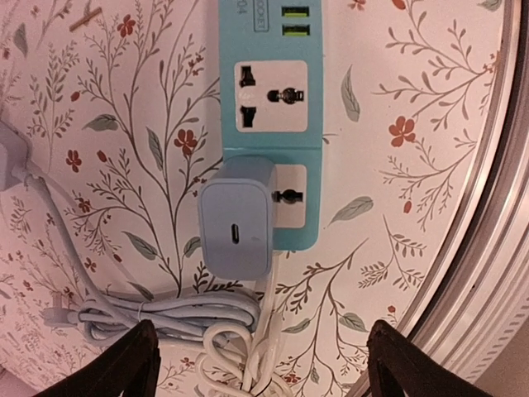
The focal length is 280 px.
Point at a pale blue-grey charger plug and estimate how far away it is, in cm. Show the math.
Position in the image: (235, 203)
Opposite edges: (199, 216), (273, 219)
Span in pixels = √((273 − 199)² + (219 − 216)²) = 74 px
Physical span ≈ 2.8 cm
Depth = focal length × physical span / span in pixels = 280 × 2.8 / 74 = 10.6 cm
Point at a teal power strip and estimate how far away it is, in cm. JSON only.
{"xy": [270, 37], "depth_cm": 11.6}
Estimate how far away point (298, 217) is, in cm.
14.3
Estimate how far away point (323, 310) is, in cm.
20.0
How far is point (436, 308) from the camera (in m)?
0.21
